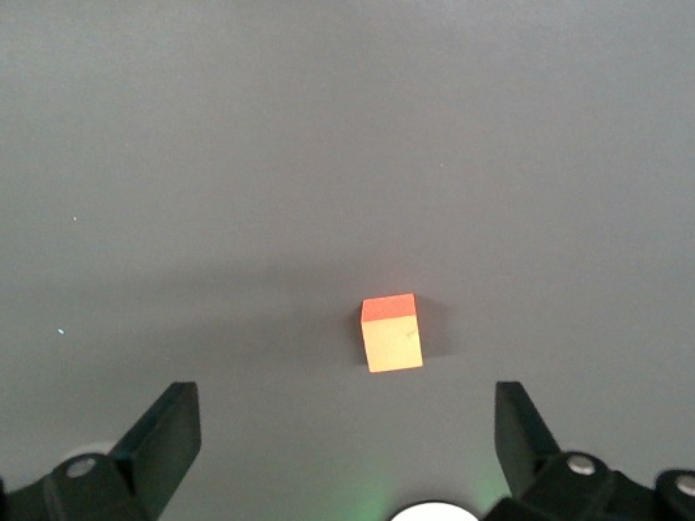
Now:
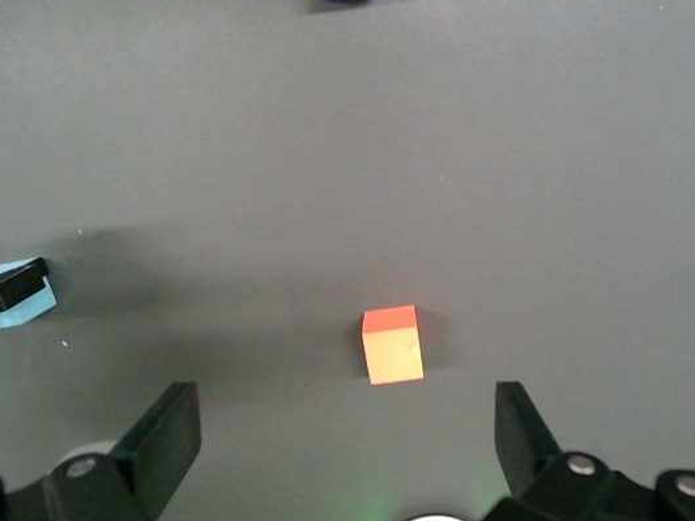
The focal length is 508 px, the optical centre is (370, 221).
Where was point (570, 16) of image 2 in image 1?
out of view
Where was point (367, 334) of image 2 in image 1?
[366, 323]
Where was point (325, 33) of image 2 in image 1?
[324, 16]
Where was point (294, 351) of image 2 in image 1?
[292, 340]
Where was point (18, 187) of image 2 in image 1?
[11, 173]
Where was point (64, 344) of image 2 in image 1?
[60, 332]
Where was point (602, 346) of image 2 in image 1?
[602, 335]
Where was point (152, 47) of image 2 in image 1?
[146, 30]
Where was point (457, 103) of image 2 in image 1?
[458, 89]
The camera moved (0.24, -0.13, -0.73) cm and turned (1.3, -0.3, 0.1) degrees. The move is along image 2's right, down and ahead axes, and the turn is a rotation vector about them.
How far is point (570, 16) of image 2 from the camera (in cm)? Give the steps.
In image 1: out of view, so can't triangulate
Depth: about 52.6 cm
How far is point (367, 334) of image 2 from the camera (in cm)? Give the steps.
In image 1: (366, 323)
Lens distortion: small
With the camera's turn undone = (366, 323) rotated by (-1.3, 0.3, -0.1) degrees = (369, 335)
Disparity in x = 369 - 367 = 2 px, too small to triangulate
Depth: about 55.6 cm
